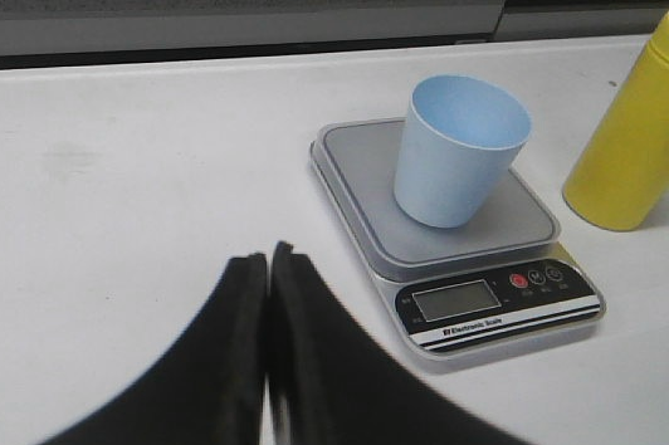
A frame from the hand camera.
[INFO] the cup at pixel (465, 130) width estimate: 2.6 in
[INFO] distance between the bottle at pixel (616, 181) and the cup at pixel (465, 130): 5.4 in
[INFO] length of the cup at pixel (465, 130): 3.9 in
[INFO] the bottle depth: 18.4 in
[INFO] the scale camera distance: 16.1 in
